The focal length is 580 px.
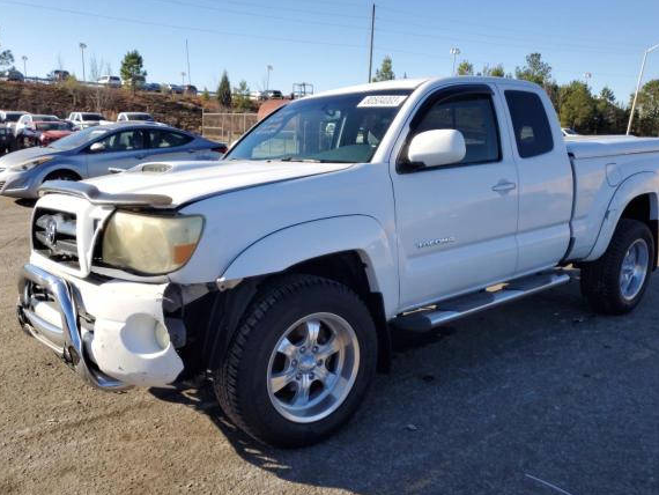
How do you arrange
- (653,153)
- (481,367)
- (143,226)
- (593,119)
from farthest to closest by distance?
(593,119)
(653,153)
(481,367)
(143,226)

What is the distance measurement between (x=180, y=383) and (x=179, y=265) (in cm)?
62

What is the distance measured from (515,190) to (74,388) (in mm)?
3251

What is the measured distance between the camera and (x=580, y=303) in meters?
5.76

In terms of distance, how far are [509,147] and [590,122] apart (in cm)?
5040

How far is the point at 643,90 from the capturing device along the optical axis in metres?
52.9

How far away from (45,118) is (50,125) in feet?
11.3

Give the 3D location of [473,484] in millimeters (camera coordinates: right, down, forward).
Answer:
(700, 1150, 2785)

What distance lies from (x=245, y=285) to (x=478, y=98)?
232 centimetres

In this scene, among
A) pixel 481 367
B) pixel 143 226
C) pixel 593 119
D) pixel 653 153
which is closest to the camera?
pixel 143 226

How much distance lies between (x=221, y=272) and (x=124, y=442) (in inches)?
47.5

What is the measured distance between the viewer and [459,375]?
4.02 meters

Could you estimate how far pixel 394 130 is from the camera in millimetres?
3522

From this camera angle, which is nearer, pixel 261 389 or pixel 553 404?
pixel 261 389

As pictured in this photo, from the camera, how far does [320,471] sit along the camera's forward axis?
2.90m

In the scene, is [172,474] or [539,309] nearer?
[172,474]

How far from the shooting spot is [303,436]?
3.04 metres

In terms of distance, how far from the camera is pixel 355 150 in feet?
11.7

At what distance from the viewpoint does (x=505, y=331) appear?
4.91 m

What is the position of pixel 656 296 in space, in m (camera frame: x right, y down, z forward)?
(3.44, 0.52, 6.02)

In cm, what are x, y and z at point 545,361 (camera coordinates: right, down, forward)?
(161, 85, 427)

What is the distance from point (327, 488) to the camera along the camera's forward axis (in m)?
2.76

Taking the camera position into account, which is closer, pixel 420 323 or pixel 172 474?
pixel 172 474
